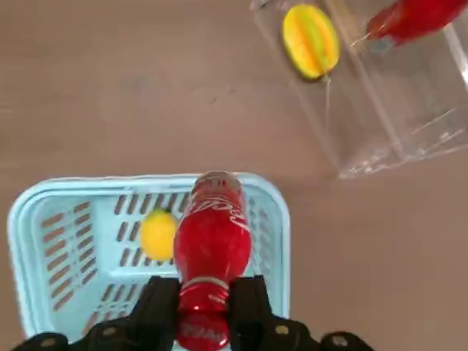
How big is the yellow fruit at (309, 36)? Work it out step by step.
True size ≈ 10.2 cm
Edges: (294, 7), (327, 72)
Size in pixels = √((327 - 294)² + (72 - 7)²) = 73 px
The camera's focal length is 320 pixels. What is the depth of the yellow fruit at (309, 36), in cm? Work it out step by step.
Depth = focal length × true size / size in pixels = 320 × 10.2 / 73 = 44.7 cm
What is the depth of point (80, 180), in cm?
35.6
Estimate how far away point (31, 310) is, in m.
0.381
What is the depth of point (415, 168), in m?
0.544
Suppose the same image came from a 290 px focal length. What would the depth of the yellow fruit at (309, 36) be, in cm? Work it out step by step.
Depth = focal length × true size / size in pixels = 290 × 10.2 / 73 = 40.5 cm
